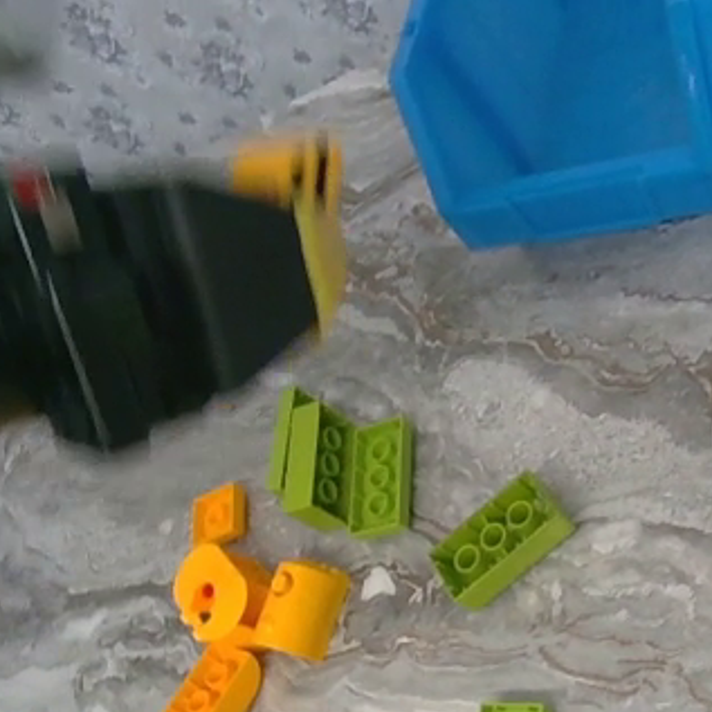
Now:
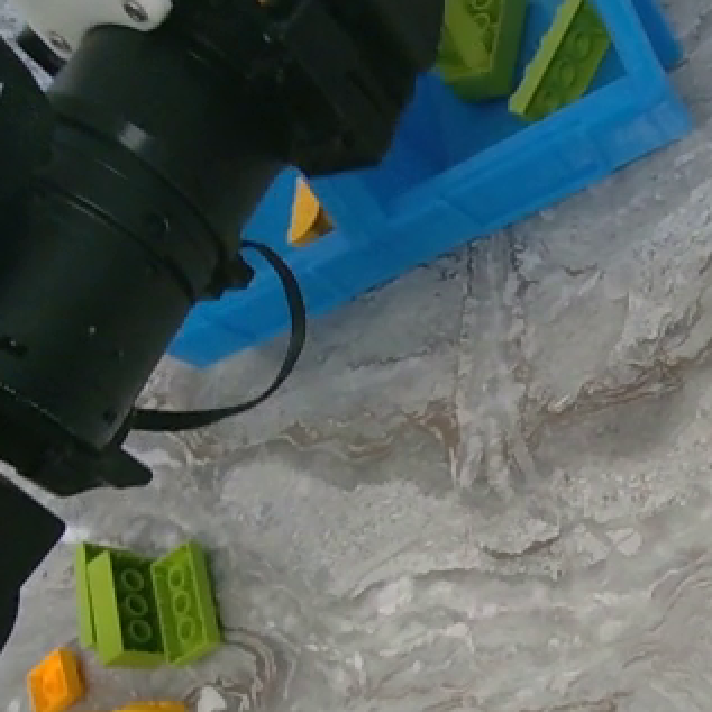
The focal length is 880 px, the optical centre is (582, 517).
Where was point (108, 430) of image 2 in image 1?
moved
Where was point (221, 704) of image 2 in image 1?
[390, 589]
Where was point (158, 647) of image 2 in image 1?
[340, 513]
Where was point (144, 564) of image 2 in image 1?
[346, 427]
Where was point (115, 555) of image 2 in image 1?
[323, 409]
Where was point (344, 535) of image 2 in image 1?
[573, 459]
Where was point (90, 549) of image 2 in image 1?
[299, 395]
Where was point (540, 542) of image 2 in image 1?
out of view
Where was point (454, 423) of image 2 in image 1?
out of view
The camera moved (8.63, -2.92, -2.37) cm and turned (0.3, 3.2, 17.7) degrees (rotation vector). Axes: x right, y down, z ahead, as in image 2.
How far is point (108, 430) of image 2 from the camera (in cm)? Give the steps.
Same point in image 1: it moved, so can't triangulate
Depth: about 22.7 cm
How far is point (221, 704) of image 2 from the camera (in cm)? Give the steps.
Same point in image 1: (390, 589)
Lens distortion: small
Without the rotation = (390, 589) rotated by (-0.3, -3.2, -17.7) degrees = (371, 658)
Shift in x = 371 - 221 = 150 px
Pixels from centre = 371 - 582 = -211 px
Depth = (focal length * move right - pixels from centre * move ahead) / shift = (880 * 8.63 - (-211) * (-2.37)) / 150 = (7594.4 - 500.07) / 150 = 7094.33 / 150 = 47.3 cm
